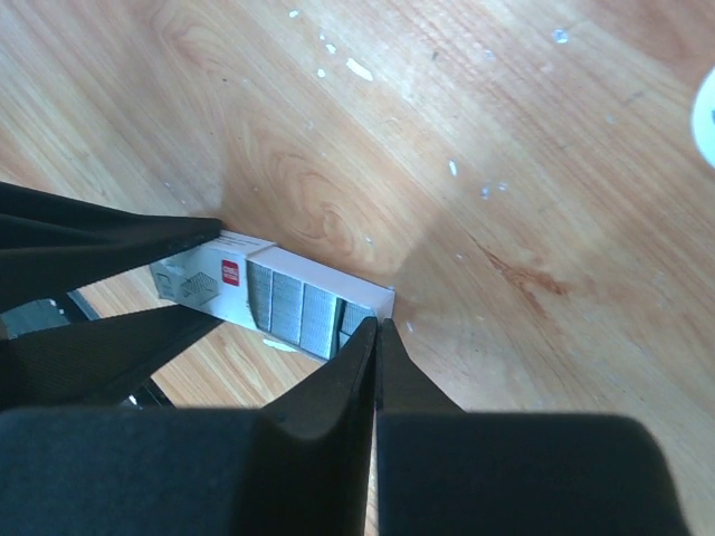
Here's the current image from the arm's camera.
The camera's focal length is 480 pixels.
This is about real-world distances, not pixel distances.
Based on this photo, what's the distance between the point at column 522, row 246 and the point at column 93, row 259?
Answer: 0.122 metres
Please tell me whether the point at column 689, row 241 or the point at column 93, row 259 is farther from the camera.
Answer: The point at column 93, row 259
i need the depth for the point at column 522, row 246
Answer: 0.124 metres
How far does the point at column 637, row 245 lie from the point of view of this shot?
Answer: 0.108 metres
